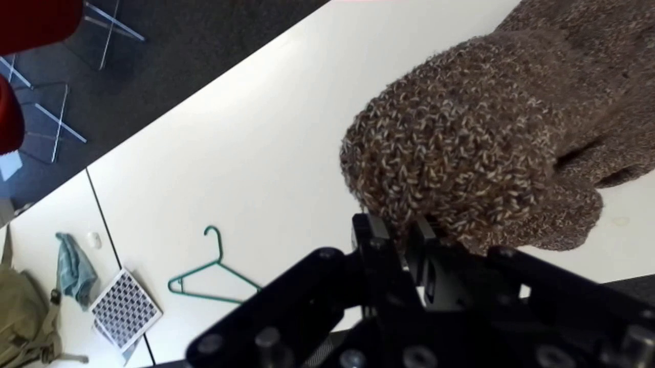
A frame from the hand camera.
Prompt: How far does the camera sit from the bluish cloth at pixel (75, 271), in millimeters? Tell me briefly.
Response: The camera sees the bluish cloth at pixel (75, 271) at a depth of 1278 millimeters.

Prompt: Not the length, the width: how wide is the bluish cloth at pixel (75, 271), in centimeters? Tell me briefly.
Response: The bluish cloth at pixel (75, 271) measures 14.3 centimeters across.

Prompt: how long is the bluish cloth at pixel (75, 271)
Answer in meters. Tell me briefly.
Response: Tip to tip, the bluish cloth at pixel (75, 271) measures about 0.230 meters.

